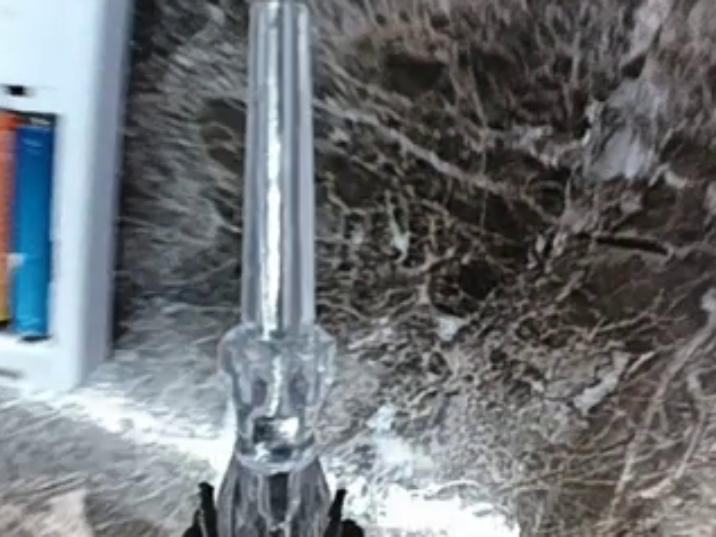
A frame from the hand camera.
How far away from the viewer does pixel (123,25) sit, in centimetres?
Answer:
About 14.2 centimetres from the camera.
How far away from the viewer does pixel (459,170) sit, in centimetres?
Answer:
About 15.8 centimetres from the camera.
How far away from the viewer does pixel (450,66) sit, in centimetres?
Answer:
About 15.4 centimetres from the camera.
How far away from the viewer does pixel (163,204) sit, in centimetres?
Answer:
About 15.9 centimetres from the camera.
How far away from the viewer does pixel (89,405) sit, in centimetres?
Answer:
About 16.7 centimetres from the camera.
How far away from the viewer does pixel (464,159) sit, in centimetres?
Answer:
About 15.8 centimetres from the camera.
